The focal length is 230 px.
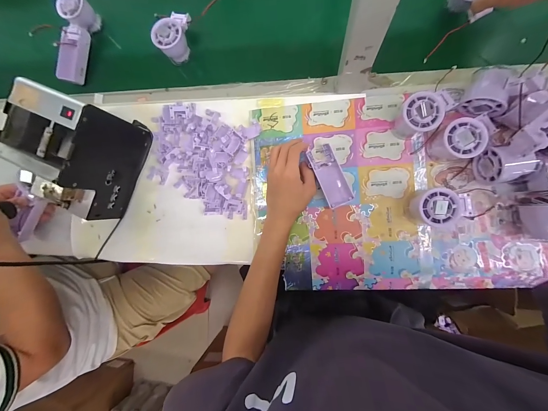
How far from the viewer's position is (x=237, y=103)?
1.420ft

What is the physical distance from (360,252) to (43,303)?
0.589 meters

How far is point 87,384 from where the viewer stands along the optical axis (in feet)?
3.365

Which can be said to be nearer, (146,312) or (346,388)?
(346,388)

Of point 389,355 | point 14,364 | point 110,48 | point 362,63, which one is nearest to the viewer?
point 389,355

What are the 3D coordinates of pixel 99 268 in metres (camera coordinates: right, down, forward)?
(-0.518, 0.186, 0.688)

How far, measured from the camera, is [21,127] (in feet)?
1.156

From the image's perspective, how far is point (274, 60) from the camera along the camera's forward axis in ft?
1.672

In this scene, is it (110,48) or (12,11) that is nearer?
(110,48)

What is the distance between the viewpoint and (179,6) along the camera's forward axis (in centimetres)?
59.0

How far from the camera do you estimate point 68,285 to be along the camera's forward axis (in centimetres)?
56.8

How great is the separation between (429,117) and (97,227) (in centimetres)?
63.8

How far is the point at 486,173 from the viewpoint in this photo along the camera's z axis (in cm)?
35.6

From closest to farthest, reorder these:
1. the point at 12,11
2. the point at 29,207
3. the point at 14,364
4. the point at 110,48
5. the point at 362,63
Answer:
the point at 362,63 < the point at 14,364 < the point at 29,207 < the point at 110,48 < the point at 12,11

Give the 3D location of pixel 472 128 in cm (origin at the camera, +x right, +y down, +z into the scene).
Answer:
(28.8, -11.2, 33.6)

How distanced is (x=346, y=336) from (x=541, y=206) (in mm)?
335

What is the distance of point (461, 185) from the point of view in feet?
1.264

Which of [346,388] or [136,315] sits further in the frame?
[136,315]

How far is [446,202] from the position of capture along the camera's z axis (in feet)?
1.107

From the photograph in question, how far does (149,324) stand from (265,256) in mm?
501

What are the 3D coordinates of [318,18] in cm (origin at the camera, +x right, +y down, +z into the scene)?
(8.8, -37.2, 45.9)

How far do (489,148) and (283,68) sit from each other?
409 millimetres

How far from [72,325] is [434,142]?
0.862 metres
